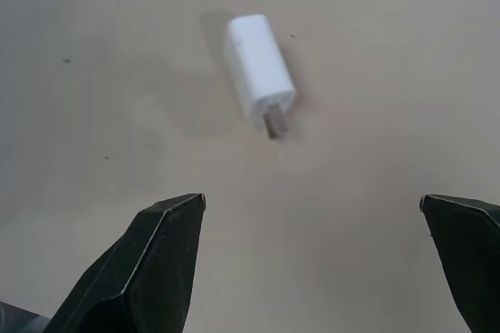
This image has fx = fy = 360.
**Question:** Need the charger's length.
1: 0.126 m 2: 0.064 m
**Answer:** 2

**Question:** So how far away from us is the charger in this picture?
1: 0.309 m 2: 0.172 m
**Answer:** 2

